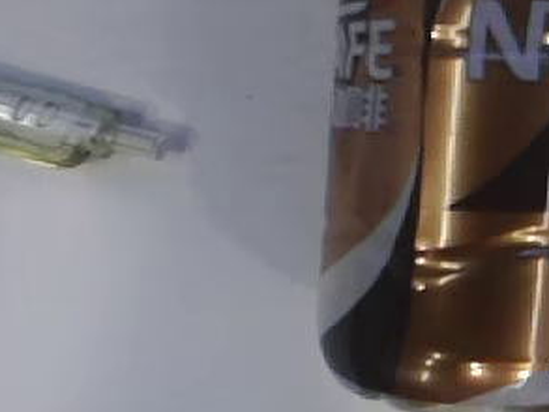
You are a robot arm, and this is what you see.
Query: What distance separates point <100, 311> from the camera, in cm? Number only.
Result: 21.8
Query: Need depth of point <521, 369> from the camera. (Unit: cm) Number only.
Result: 14.8
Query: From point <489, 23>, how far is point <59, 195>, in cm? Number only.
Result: 11.2
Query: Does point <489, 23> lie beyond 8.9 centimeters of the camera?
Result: yes
